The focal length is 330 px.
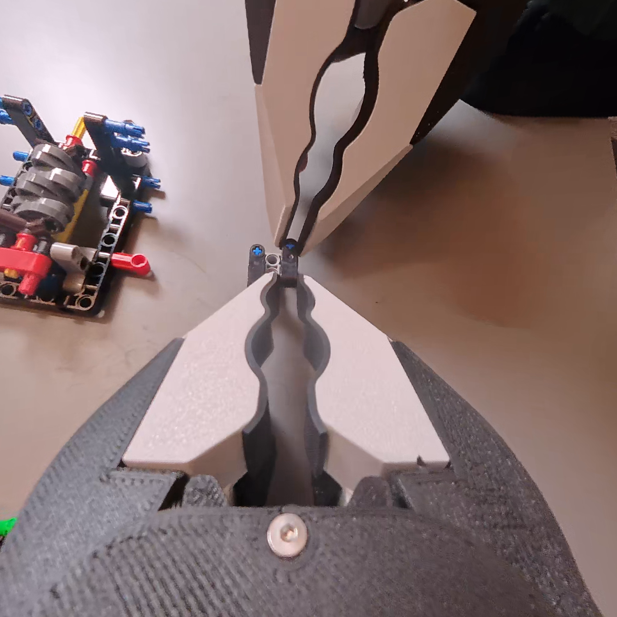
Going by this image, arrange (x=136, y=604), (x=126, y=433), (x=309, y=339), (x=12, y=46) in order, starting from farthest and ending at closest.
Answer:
(x=12, y=46) → (x=309, y=339) → (x=126, y=433) → (x=136, y=604)

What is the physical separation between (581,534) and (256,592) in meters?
0.189

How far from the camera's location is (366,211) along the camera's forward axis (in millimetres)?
197

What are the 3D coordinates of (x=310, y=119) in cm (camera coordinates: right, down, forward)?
(0.0, -7.0, 12.2)

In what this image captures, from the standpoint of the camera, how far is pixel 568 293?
0.675 feet

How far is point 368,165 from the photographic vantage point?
0.131m

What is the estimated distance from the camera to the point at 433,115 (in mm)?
124

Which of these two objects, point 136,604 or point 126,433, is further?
point 126,433

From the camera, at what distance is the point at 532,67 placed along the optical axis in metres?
0.238

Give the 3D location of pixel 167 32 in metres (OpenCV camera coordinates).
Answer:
(-0.094, -0.182, 0.212)

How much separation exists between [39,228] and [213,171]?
92 millimetres

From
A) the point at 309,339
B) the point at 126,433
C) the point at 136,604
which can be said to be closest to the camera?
the point at 136,604

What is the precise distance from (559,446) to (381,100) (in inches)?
7.17

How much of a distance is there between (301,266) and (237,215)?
4.5 cm

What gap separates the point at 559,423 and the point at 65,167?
267 mm

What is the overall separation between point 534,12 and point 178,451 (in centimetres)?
33.9

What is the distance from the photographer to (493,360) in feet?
0.596

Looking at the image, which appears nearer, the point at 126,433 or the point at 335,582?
the point at 335,582

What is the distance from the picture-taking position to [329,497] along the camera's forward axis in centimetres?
14.3

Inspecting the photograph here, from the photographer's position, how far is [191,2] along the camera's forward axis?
225 mm

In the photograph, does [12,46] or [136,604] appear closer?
[136,604]

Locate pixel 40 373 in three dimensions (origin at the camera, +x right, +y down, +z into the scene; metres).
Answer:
(-0.117, 0.028, 0.136)

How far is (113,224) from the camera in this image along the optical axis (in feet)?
0.516
